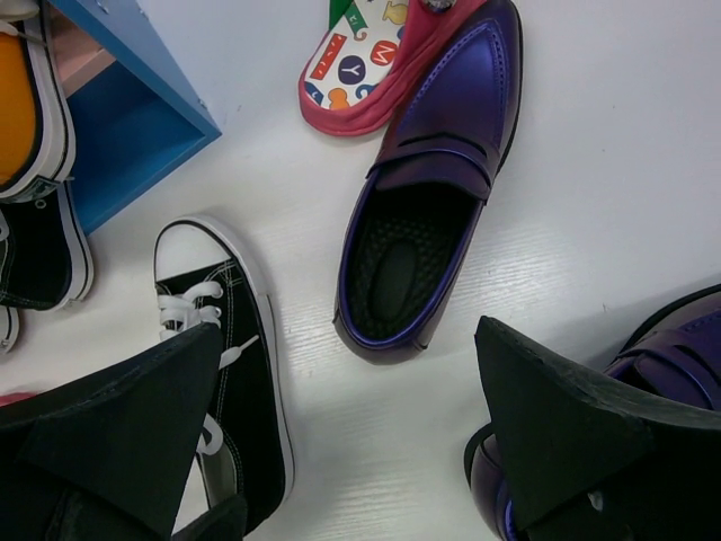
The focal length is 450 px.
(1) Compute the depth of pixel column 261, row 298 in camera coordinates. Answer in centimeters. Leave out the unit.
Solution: 37.3
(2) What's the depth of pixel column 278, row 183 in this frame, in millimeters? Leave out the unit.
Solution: 405
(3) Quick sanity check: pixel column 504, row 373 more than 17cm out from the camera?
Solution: No.
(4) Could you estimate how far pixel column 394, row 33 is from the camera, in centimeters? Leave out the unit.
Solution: 36.4
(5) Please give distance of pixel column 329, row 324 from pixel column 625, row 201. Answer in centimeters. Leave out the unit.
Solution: 25.9
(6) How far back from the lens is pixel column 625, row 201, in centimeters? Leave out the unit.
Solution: 35.1
